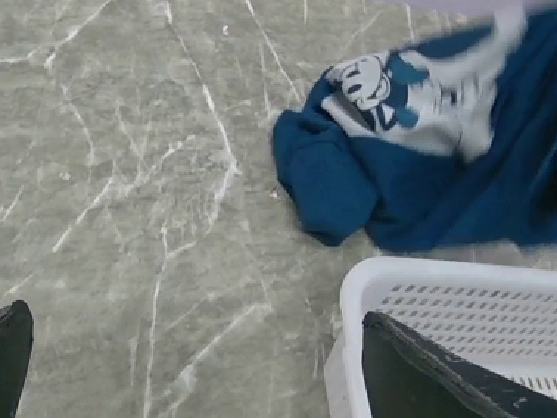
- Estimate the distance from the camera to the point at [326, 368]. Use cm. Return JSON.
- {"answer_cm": 43.5}
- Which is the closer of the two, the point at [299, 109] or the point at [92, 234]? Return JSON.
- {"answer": "point at [92, 234]"}
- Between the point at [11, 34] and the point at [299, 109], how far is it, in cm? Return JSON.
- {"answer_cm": 27.3}
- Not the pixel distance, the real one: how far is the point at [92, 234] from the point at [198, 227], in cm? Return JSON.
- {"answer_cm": 8.5}
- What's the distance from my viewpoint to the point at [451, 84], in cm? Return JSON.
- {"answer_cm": 47.4}
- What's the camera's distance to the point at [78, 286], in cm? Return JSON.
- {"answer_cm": 39.1}
